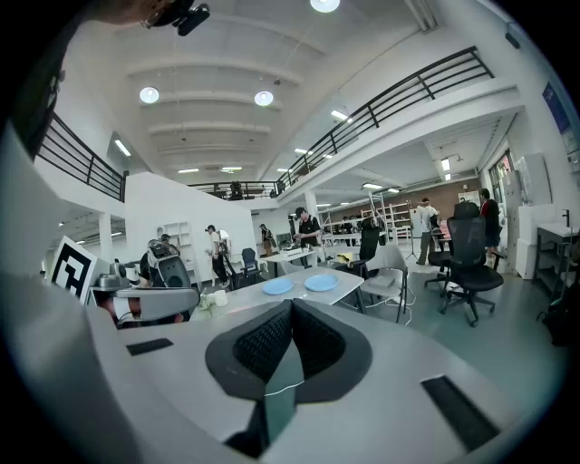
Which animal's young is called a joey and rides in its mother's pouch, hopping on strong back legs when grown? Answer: That animal is the kangaroo.
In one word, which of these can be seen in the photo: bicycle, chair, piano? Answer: Chair
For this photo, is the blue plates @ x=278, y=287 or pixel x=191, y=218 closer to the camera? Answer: The blue plates @ x=278, y=287
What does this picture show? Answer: It shows a wide fisheye view of a large, bright workspace with tables, chairs, several people standing around, and a railed upper level, with a gripper in the foreground.
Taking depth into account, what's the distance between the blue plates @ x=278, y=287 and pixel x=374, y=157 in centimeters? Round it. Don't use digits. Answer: Three hundred four centimetres
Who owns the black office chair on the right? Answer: I can't tell from the photo who owns that chair.
